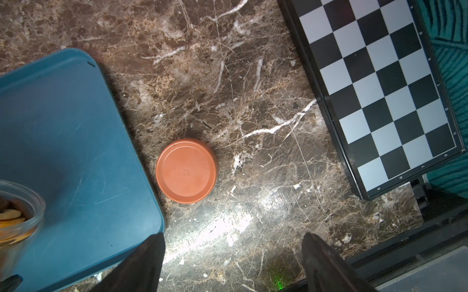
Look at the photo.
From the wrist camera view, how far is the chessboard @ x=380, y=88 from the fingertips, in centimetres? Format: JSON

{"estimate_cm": 25.2}

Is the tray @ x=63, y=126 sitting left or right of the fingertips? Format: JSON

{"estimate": "left"}

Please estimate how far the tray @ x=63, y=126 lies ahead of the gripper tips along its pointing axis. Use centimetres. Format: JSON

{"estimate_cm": 14.4}

